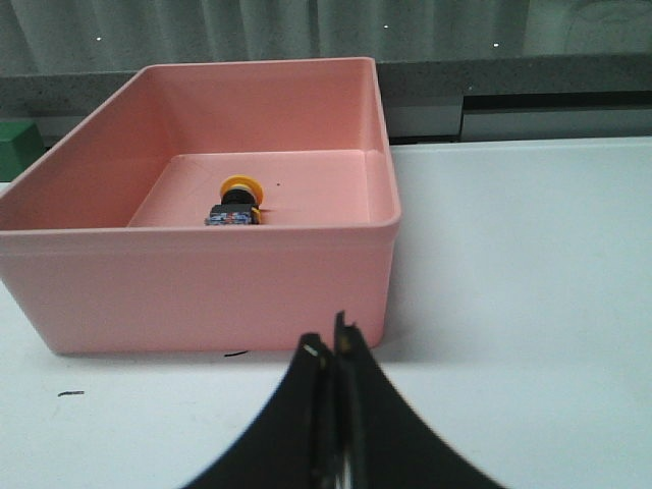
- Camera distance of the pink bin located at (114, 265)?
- 28 centimetres
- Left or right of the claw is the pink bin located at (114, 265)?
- left
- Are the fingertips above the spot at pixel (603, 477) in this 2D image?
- yes
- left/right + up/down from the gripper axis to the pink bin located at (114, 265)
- 12 centimetres to the left, 4 centimetres down
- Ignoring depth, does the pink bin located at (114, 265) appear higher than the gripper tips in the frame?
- yes
